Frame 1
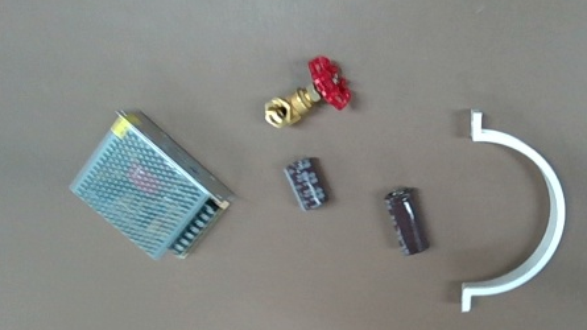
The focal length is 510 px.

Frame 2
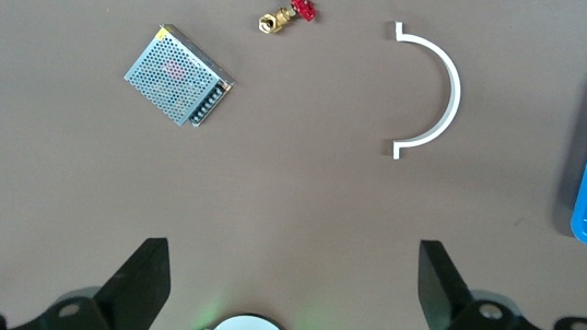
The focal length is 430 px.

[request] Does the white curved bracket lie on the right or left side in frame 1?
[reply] right
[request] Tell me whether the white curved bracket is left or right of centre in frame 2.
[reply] right
